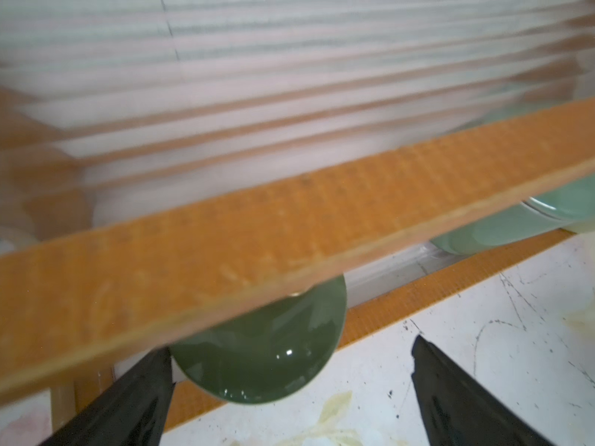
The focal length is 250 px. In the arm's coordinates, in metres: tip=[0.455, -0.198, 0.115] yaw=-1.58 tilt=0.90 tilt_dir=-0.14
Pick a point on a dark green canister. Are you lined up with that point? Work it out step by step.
Dark green canister: pixel (263, 348)
Going straight down, the gripper lands at: (294, 358)
Gap right in the picture ≈ -0.012 m
Gap up in the picture ≈ 0.004 m
Picture right, in the arm's axes = (cos(yaw), sin(yaw)) = (cos(-1.58), sin(-1.58)) = (-0.009, -1.000)
Picture up, in the arm's axes = (-sin(yaw), cos(yaw)) = (1.000, -0.009)
Move = gap right × picture right + gap up × picture up = -0.012 × (-0.009, -1.000) + 0.004 × (1.000, -0.009) = (0.004, 0.012) m
New position = tip + move = (0.455, -0.198) + (0.004, 0.012) = (0.459, -0.186) m
Distance to move = √(0.004² + 0.012²) = 0.013 m
Lined up (within 0.02 m)? 0.013 < 0.02, so yes
